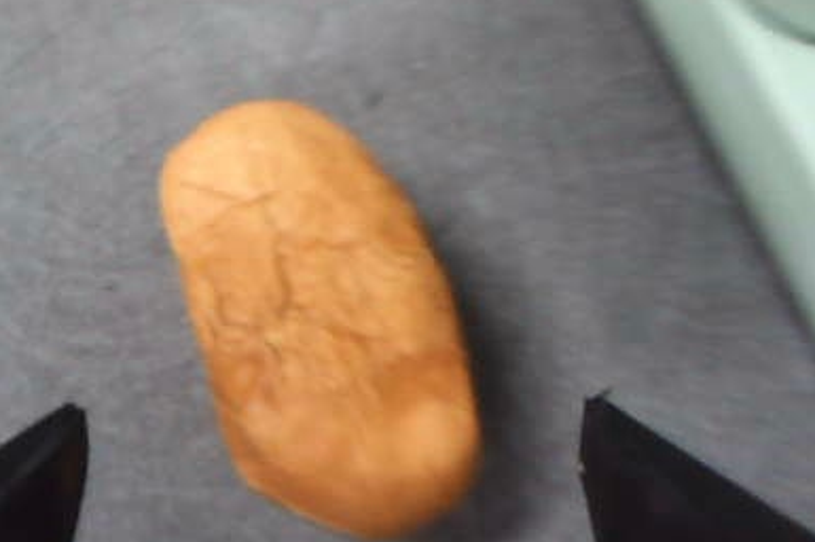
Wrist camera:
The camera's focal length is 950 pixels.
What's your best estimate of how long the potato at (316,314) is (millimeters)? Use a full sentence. The longest visible dimension of the potato at (316,314) is 89 millimeters.
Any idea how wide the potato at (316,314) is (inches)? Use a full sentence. From the image, the width of the potato at (316,314) is estimated at 2.0 inches.
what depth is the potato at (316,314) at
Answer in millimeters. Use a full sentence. Relative to the camera, the potato at (316,314) sits at a depth of 176 millimeters.
